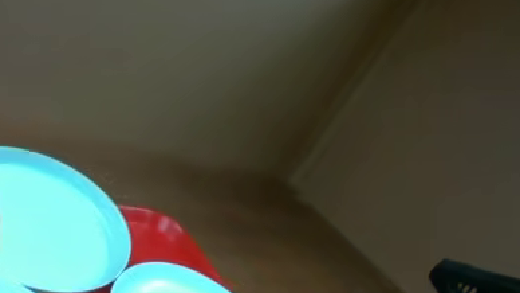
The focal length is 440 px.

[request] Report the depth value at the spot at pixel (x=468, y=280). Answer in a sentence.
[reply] The distance between the camera and the spot at pixel (x=468, y=280) comes out to 33.9 cm.
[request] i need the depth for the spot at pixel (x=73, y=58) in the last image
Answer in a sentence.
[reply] Seen from the camera, the spot at pixel (x=73, y=58) in the last image lies at a depth of 59.8 cm.
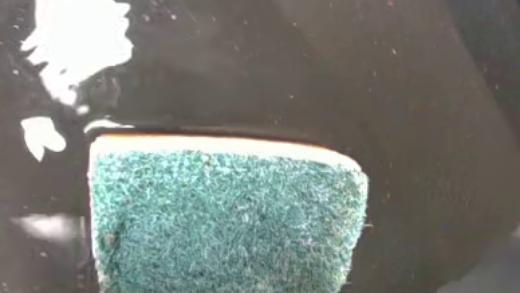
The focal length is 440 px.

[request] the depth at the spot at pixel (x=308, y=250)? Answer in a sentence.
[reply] In this image, the depth of the spot at pixel (x=308, y=250) is roughly 9.0 cm.
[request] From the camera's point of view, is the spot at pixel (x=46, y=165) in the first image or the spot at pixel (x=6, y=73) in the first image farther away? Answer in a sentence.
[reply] Of the spot at pixel (x=6, y=73) in the first image and the spot at pixel (x=46, y=165) in the first image, the more distant from the viewpoint is the spot at pixel (x=6, y=73) in the first image.
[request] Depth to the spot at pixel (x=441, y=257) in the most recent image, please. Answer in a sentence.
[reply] The depth of the spot at pixel (x=441, y=257) in the most recent image is 12.9 cm.
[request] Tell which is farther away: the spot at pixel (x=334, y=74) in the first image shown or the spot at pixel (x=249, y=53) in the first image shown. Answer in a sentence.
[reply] Of the spot at pixel (x=334, y=74) in the first image shown and the spot at pixel (x=249, y=53) in the first image shown, the more remote from the camera is the spot at pixel (x=334, y=74) in the first image shown.
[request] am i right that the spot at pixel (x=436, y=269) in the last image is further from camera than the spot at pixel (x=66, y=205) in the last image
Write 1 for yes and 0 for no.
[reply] 1
